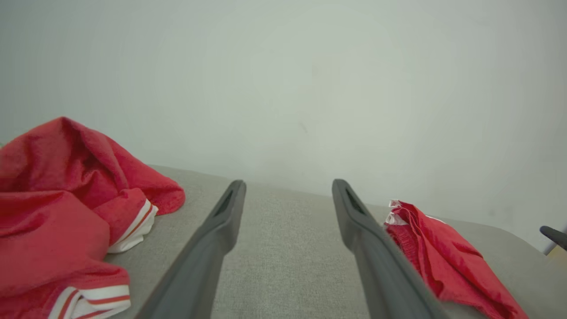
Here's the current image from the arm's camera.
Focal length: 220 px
Report the depth value at the spot at (510, 141). Tell me briefly. Looks like 0.731 meters.
Answer this for the image: the spot at (123, 291) closer to the camera than the spot at (357, 215)? Reply YES or NO. NO
Does the spot at (112, 134) sit beyond the 0.3 meters mark from the camera? Reply YES or NO. YES
what is distance between the spot at (91, 120) and the spot at (332, 74)
Tell me briefly. Close to 0.685 meters.
How far off is the spot at (332, 74) from whoever took this picture? Tell me briefly. That's 0.603 meters.
Camera distance of the spot at (249, 30)? Tell me briefly. Somewhere near 0.545 meters.
Quick check: how far is the spot at (123, 291) from the spot at (510, 141)? Tell me briefly. It's about 1.105 meters.
